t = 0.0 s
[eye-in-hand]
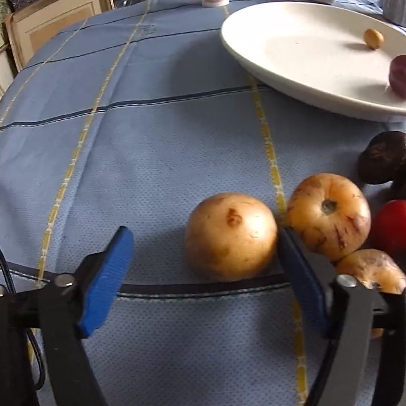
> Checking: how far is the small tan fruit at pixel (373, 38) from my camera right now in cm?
22.4
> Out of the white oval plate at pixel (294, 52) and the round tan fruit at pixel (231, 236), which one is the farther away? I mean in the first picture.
white oval plate
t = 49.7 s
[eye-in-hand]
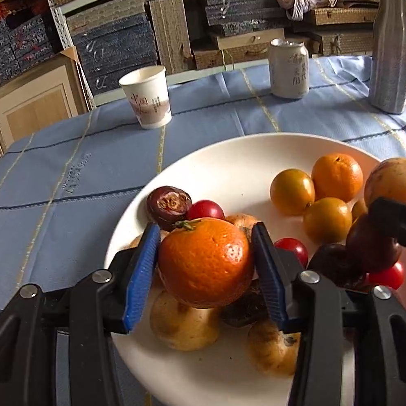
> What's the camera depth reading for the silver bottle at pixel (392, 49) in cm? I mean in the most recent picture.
25.4
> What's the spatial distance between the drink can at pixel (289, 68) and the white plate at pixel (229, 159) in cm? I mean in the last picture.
19.7
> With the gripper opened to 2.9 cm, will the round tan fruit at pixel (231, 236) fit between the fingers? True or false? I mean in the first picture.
false
